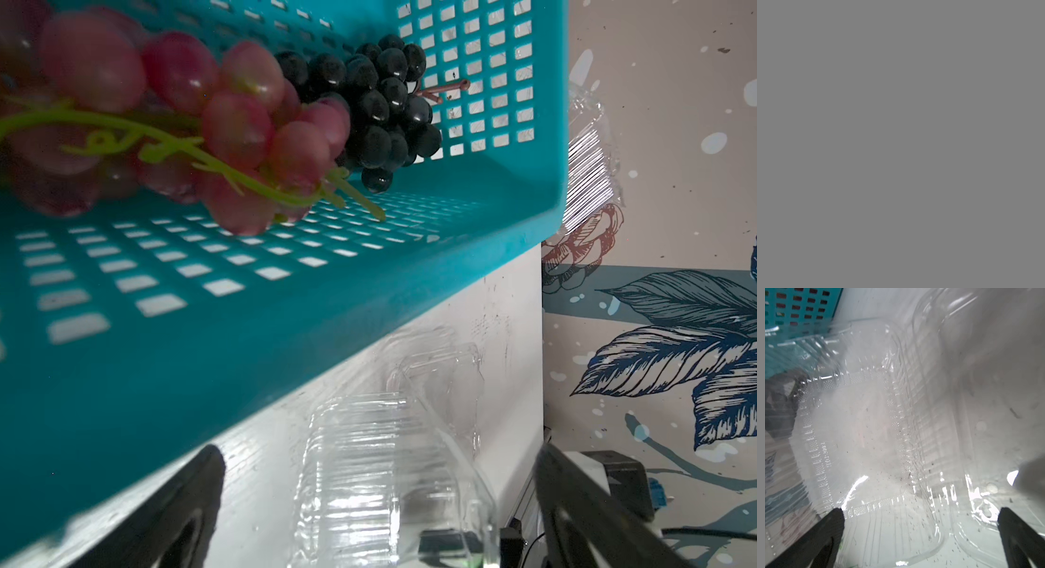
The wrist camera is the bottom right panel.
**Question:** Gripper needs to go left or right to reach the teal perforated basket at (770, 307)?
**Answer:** Left

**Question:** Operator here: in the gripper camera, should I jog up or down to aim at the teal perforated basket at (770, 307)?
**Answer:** Up

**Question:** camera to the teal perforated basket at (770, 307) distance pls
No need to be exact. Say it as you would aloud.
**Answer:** Seven inches

